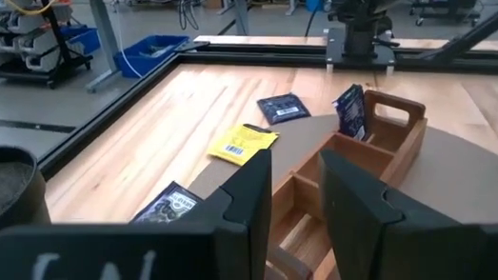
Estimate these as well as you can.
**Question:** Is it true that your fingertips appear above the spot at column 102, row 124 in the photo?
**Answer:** nope

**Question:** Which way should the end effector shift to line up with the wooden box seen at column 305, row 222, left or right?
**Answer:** right

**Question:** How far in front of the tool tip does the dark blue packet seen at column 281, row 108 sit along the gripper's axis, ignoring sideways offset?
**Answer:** approx. 34.4 centimeters

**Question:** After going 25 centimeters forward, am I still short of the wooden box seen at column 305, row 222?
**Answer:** nope

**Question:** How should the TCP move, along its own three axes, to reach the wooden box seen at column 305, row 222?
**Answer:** right 2.3 centimeters, down 13.4 centimeters and forward 13.1 centimeters

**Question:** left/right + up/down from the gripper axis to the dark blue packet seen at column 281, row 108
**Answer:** right 0.8 centimeters and down 9.9 centimeters

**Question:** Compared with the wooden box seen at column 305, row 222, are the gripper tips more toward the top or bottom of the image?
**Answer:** top

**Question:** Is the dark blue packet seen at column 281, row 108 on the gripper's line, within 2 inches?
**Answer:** nope

